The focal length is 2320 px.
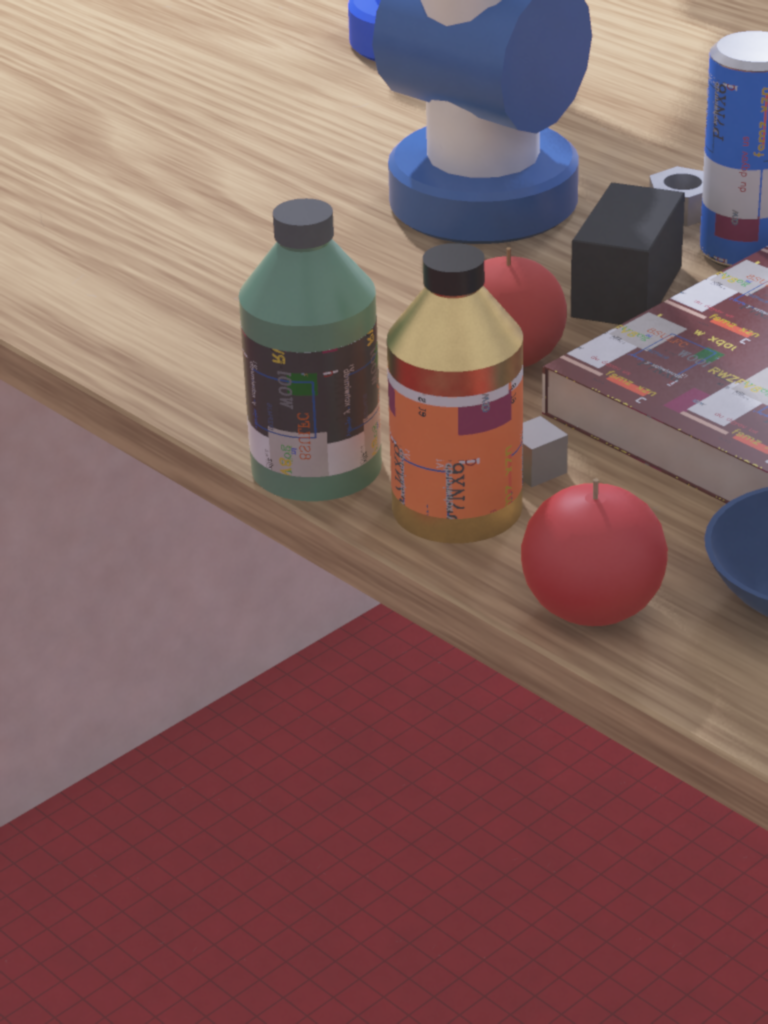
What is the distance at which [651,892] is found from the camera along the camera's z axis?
2.174 metres

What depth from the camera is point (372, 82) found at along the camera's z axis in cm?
165.3

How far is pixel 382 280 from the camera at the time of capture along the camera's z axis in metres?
1.404

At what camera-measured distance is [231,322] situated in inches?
53.78

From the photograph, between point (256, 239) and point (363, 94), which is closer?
point (256, 239)

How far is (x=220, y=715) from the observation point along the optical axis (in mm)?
2413

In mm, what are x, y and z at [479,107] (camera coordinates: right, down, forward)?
(58, -244, 1398)

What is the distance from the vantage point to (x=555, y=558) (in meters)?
1.073

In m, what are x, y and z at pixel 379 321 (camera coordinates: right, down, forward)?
(-0.003, -0.112, 1.362)

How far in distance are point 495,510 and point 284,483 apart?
0.115 m

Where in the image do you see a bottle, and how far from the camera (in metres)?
[310, 361], 1.158 metres

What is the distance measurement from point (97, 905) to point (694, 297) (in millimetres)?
1094

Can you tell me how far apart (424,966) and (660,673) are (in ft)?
3.560

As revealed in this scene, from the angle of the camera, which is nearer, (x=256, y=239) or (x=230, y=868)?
(x=256, y=239)

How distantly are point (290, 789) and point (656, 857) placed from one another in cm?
37.0

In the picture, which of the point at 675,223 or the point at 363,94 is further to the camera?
the point at 363,94

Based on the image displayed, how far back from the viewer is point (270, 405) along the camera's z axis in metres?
1.179

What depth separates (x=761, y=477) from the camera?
1.167 m
